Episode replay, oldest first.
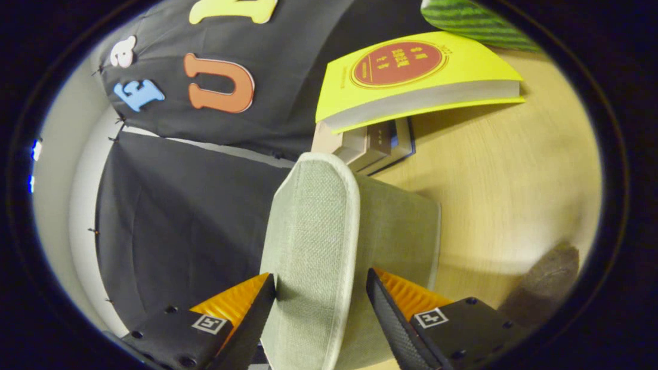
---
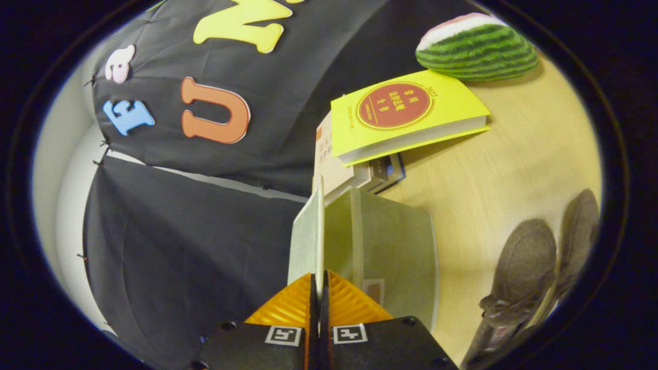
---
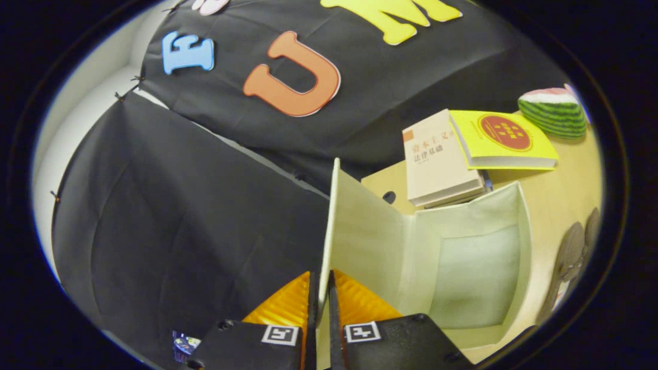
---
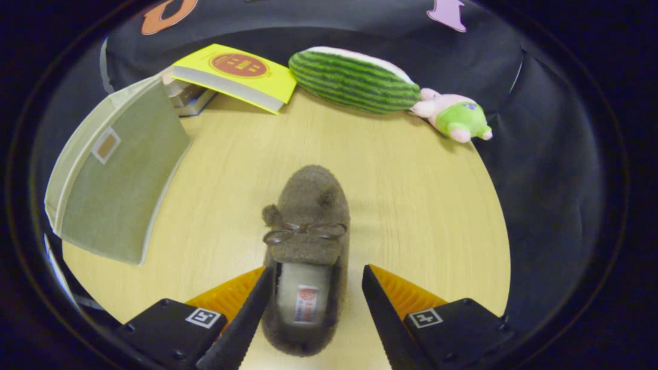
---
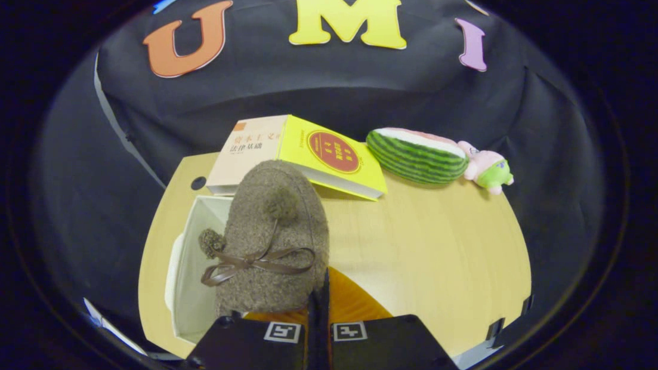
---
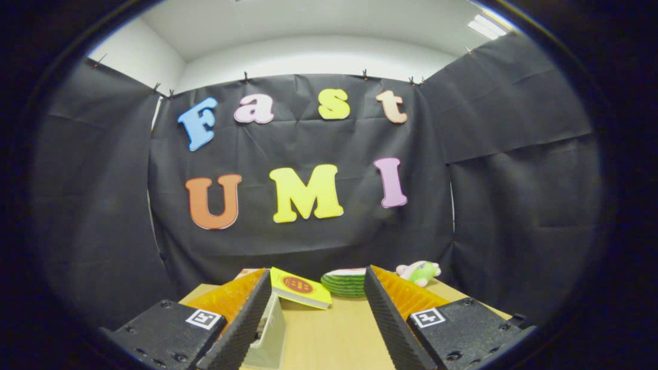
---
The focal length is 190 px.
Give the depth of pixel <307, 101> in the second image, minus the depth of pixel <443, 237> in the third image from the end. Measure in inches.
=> 11.3
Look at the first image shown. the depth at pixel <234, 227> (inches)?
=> 31.4
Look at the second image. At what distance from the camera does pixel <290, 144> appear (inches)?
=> 27.7
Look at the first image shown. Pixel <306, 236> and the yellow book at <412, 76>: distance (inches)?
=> 8.4
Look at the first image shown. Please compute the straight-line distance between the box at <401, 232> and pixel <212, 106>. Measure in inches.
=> 30.9
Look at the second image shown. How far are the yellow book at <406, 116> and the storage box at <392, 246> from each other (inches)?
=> 8.7
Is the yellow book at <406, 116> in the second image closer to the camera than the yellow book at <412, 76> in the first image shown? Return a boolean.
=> False
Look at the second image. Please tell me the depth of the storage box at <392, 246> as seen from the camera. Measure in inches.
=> 7.7
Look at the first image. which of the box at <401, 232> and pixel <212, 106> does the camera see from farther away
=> pixel <212, 106>
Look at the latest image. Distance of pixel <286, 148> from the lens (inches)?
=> 38.0
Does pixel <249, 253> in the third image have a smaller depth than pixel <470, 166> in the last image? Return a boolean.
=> True
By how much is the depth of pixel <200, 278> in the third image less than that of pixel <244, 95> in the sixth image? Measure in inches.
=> 19.0
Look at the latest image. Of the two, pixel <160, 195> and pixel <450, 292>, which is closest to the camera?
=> pixel <450, 292>
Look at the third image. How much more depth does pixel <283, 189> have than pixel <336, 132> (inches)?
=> 6.4
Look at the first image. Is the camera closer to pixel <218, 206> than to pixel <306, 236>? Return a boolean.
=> False
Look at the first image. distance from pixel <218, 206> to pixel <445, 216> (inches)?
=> 35.3
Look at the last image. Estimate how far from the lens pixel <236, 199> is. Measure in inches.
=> 34.5
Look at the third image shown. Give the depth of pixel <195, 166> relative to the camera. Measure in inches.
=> 25.3
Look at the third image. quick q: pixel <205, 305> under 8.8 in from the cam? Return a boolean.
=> False
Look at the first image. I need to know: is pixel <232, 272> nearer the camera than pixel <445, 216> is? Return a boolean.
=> False
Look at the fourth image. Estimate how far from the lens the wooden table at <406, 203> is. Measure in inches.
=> 10.9
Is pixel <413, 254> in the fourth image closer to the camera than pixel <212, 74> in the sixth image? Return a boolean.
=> True
